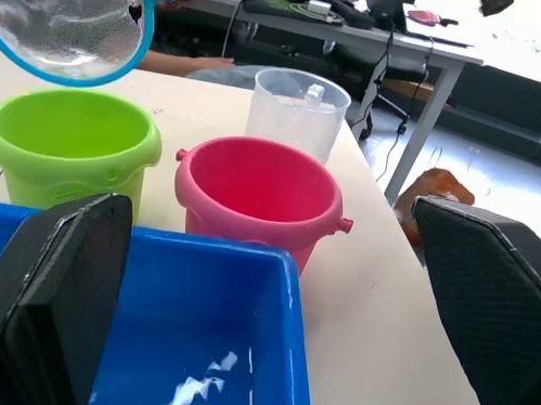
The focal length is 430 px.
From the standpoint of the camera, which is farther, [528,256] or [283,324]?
[283,324]

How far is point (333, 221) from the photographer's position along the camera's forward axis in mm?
257

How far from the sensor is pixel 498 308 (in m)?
0.07

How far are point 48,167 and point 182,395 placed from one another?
0.477ft

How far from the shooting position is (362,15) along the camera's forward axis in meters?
1.07

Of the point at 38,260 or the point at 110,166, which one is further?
the point at 110,166

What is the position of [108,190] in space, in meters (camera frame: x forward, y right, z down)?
(0.252, -0.097, -0.007)

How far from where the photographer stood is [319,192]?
30.0 centimetres

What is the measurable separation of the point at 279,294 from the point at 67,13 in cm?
17.7

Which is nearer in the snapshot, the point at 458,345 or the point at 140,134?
the point at 458,345

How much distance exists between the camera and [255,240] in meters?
0.23

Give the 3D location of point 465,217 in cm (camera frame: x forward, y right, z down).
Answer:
(8.1, 3.7, 0.3)

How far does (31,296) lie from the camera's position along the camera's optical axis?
0.182 ft

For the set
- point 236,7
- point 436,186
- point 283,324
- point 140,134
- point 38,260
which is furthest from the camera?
point 436,186

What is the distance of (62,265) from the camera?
0.201ft

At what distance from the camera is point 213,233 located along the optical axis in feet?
0.79

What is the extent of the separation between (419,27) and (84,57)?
114.2 centimetres

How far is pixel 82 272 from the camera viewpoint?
0.07 m

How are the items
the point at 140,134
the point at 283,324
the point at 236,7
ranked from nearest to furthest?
the point at 283,324
the point at 140,134
the point at 236,7

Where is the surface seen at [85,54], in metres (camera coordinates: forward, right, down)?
(0.226, -0.100, -0.079)

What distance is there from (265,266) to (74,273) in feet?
0.55

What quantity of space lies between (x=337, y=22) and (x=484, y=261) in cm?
107.4

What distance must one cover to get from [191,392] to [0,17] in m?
0.20
